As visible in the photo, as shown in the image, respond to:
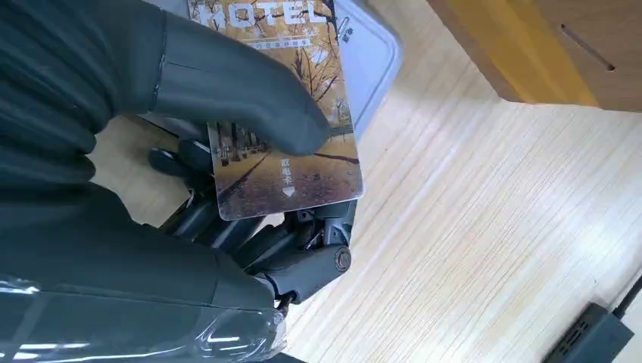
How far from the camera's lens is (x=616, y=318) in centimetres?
26.2

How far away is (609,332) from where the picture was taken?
0.259 m

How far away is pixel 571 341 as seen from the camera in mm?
260

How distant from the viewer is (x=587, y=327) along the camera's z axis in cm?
25.8

